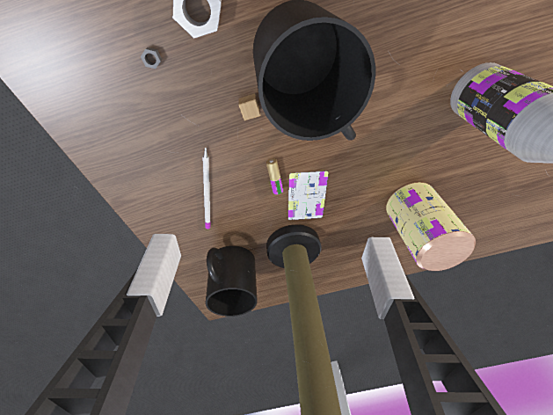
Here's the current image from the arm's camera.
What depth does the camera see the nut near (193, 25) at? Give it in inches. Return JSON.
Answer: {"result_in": 10.3}
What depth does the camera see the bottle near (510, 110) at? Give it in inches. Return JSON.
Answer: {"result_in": 10.8}
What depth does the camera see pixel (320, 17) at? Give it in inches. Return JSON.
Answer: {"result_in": 7.6}
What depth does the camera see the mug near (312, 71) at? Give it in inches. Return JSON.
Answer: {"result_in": 12.3}
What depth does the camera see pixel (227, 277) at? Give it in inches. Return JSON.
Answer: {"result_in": 17.0}
